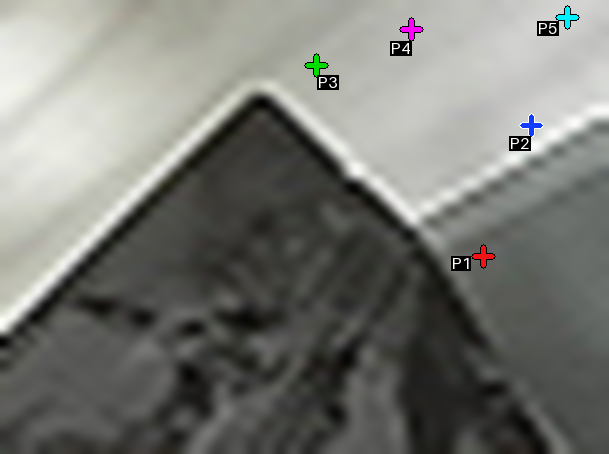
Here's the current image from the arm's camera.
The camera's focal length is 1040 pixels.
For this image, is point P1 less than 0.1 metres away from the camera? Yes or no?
No.
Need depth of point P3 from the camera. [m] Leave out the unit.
0.35
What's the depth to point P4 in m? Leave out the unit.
0.33
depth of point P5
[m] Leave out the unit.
0.31
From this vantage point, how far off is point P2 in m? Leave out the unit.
0.33
